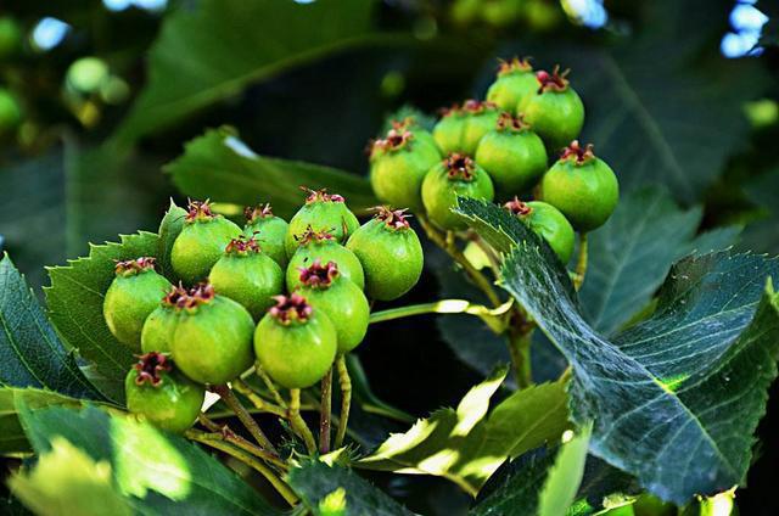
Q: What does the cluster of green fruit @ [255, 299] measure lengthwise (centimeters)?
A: 4
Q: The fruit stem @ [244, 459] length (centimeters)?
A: 2
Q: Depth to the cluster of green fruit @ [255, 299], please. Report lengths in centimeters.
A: 23
